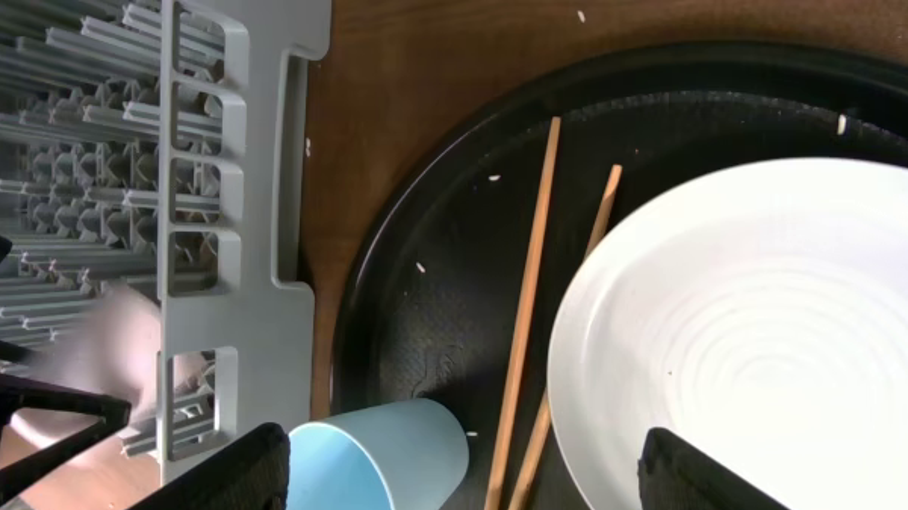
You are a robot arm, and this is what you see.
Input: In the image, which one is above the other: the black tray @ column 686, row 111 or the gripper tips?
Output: The black tray @ column 686, row 111
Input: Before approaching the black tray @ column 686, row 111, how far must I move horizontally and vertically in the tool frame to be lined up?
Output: Right: 9.9cm / up: 4.6cm
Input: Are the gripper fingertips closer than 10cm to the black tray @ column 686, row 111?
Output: No
